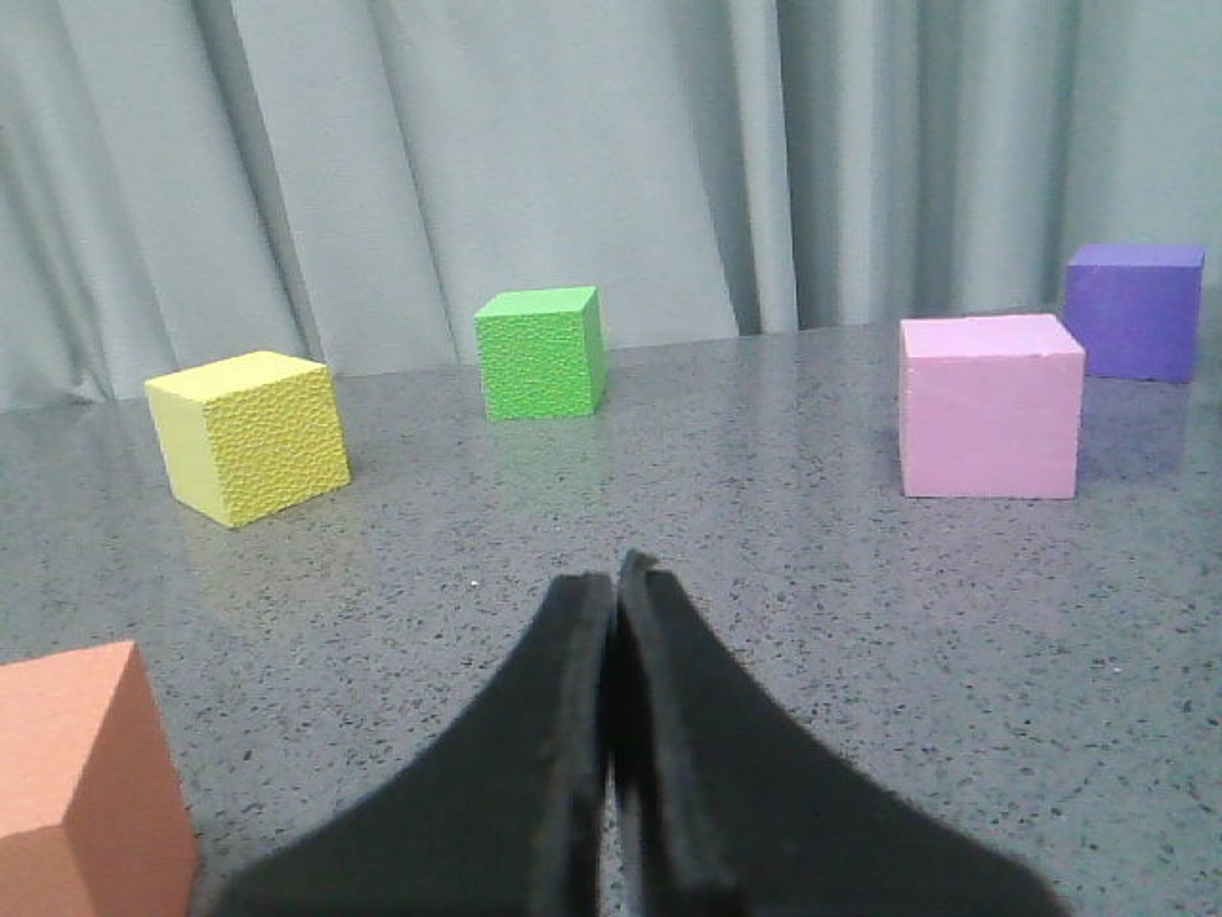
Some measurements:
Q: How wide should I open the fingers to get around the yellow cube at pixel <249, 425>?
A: 8.2 centimeters
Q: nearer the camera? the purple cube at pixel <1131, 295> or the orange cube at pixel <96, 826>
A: the orange cube
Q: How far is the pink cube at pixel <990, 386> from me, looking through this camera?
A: 35.8 centimeters
